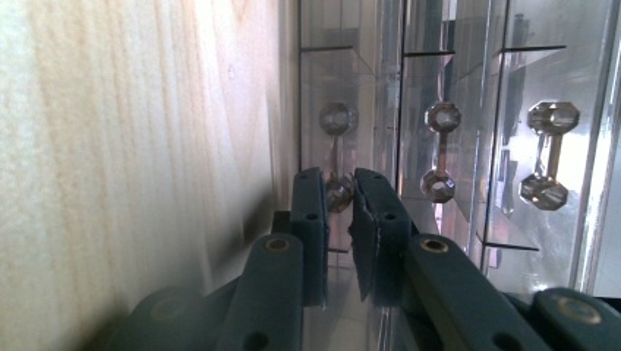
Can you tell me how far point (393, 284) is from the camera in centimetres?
7.6

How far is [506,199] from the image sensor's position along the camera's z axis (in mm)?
109

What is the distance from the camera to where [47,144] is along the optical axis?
0.128 ft

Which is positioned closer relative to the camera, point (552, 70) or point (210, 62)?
point (210, 62)

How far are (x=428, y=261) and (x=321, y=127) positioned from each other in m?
0.055

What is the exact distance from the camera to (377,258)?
75 mm

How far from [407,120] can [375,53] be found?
0.89 inches

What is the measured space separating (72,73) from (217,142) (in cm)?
3.5

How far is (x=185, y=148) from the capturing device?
6.4 centimetres

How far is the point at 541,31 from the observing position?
0.101m

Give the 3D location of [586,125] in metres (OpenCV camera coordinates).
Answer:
(0.087, -0.016, 0.098)

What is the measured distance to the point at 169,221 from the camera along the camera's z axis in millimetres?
62

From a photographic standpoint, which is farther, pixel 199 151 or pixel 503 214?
pixel 503 214

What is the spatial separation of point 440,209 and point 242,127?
66 millimetres

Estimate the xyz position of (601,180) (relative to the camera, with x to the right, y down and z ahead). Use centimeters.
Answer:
(8.9, 0.1, 9.6)

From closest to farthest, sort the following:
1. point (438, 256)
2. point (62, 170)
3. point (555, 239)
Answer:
point (62, 170)
point (438, 256)
point (555, 239)

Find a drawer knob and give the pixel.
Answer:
[337,192]

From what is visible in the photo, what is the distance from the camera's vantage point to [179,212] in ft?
0.211
